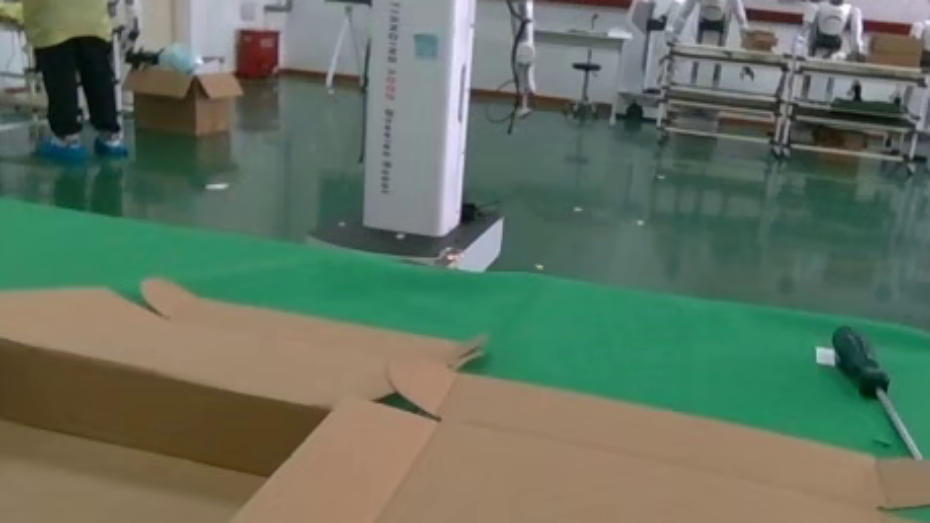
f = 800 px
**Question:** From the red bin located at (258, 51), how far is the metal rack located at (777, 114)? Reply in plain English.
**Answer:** The distance is about 440.6 cm.

